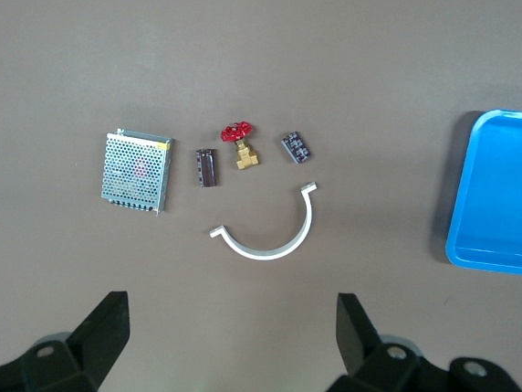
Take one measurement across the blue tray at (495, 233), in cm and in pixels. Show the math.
True size: about 26.5 cm
Edge pixels: (495, 111), (495, 270)
Size in the image = 270 - 111 = 159 px
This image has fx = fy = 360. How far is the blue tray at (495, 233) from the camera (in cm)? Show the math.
Distance from the camera = focal length * true size / size in the image = 360 * 26.5 / 159 = 60.0 cm
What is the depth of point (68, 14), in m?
0.577
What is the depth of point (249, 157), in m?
0.582
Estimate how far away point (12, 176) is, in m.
0.632
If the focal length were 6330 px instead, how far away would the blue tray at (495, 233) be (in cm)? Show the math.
Distance from the camera = focal length * true size / size in the image = 6330 * 26.5 / 159 = 1055.0 cm
